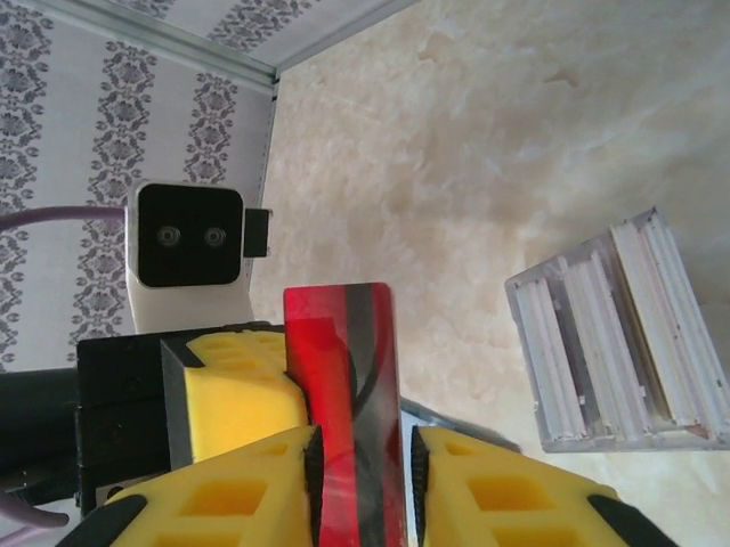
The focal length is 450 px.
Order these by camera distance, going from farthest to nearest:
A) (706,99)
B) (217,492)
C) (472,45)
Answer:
(472,45)
(706,99)
(217,492)

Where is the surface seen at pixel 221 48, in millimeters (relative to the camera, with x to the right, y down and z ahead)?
(-232, -372, 720)

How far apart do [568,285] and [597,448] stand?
8.2cm

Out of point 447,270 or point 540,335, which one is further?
point 447,270

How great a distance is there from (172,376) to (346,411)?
0.217ft

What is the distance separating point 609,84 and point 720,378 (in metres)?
0.203

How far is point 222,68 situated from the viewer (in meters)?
0.747

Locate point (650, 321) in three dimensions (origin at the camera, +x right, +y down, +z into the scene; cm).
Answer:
(11.7, 1.8, 18.3)

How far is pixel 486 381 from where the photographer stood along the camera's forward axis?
0.341 m

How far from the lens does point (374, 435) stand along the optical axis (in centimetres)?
10.2

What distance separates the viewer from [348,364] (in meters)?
0.103

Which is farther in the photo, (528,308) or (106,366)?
(528,308)

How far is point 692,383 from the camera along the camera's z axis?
0.168 m

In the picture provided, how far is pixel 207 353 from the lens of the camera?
0.141 meters

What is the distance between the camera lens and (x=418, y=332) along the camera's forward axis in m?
0.406

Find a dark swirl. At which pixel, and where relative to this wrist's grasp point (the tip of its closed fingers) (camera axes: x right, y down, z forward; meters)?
(366,388), offset (0.000, -0.010, 0.009)

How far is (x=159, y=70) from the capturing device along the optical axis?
0.706 metres

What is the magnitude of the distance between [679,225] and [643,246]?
0.274ft
